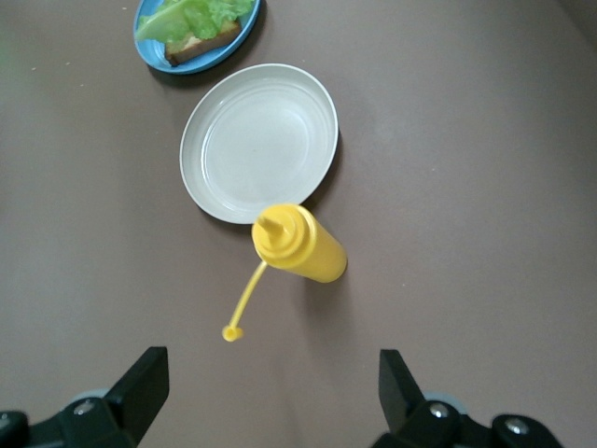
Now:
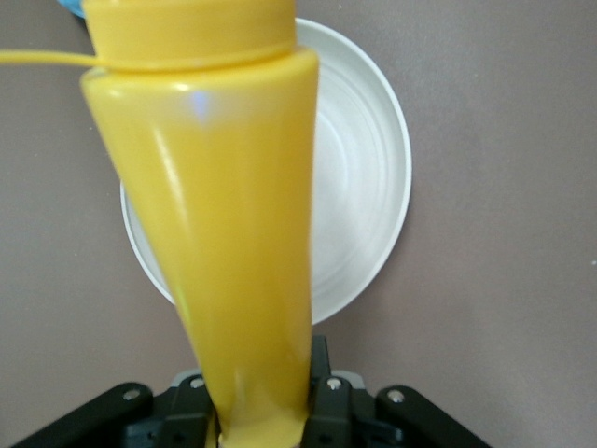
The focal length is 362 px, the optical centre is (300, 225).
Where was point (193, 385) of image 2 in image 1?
on the gripper
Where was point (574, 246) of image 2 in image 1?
[423, 162]
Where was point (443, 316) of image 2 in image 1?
[362, 206]
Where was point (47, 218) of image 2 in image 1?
[122, 188]
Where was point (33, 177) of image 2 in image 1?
[114, 164]
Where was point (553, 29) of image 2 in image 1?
[405, 64]
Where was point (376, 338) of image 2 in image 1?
[327, 224]
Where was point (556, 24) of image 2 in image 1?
[406, 62]
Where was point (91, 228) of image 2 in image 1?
[153, 189]
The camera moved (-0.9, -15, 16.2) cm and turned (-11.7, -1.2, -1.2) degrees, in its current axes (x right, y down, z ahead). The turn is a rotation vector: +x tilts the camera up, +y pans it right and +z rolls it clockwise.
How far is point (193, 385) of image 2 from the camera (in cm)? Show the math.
Match in image 1: it moves with the camera, so can't triangulate
Depth by eye ≈ 11.7 cm
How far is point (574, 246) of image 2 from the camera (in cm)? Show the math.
Match in image 1: (423, 162)
Lens distortion: small
With the camera's turn undone = (423, 162) rotated by (11.7, 1.2, 1.2) degrees = (441, 84)
Parallax in y = 84 - 246 = -162 px
Pixels from centre = 84 - 225 = -141 px
Depth = (focal length * move down - pixels from centre * move ahead) / parallax = (362 * (-15) - (-141) * 16.2) / (-162) = (-5430 - (-2284.2)) / (-162) = -3145.8 / (-162) = 19.4 cm
